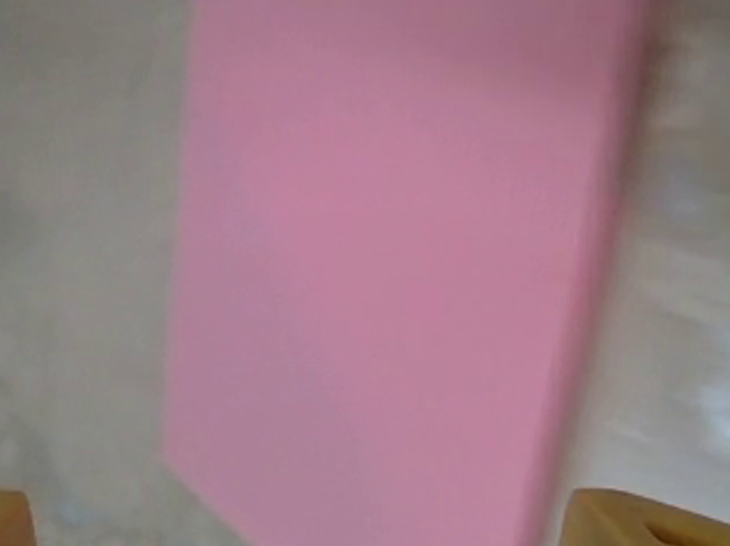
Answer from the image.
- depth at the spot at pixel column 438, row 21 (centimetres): 15
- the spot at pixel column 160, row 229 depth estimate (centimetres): 21
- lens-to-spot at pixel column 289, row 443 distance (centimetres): 19
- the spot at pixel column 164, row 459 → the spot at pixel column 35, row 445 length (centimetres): 6
